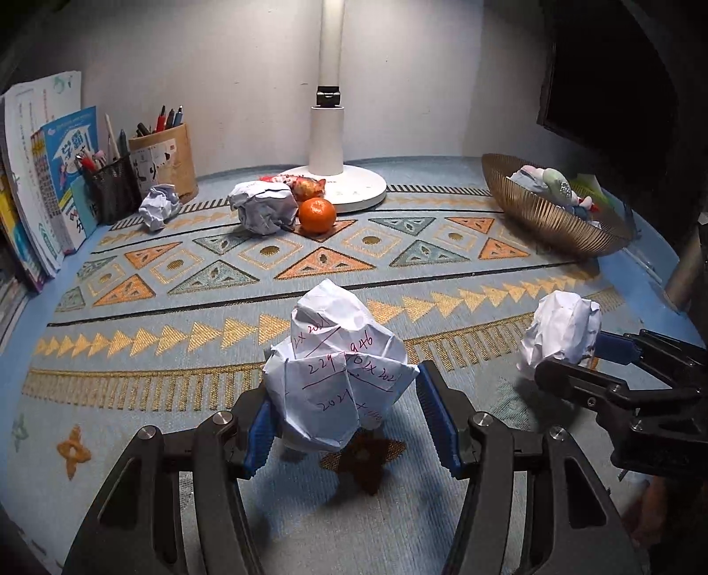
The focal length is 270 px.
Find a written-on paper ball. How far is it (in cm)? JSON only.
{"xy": [339, 376], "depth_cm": 8.3}
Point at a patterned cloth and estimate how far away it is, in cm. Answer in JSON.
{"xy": [177, 354], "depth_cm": 15.7}
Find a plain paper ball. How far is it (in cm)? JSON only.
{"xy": [562, 334], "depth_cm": 11.4}
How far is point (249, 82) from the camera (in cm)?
29.6
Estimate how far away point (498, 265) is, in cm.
25.3
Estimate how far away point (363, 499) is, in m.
0.10
